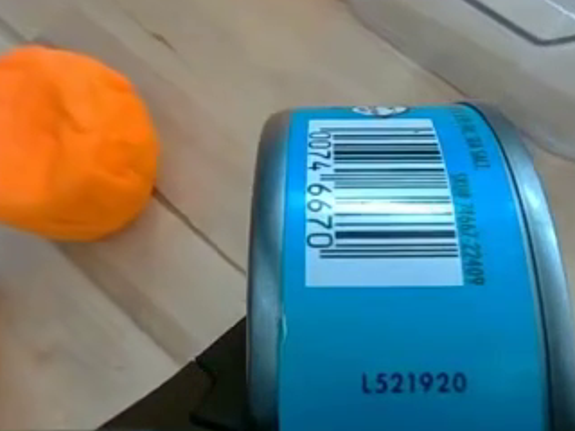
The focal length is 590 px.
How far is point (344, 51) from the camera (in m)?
0.261
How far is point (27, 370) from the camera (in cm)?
23.6
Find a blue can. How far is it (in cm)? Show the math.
Location: (408, 320)
Endpoints: (248, 324), (572, 324)
Apparent size = 572 - 248 = 324 px
Physical size ≈ 3.4 cm
Distance = focal length * physical size / apparent size = 590 * 3.4 / 324 = 6.2 cm
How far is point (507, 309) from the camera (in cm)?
6.0
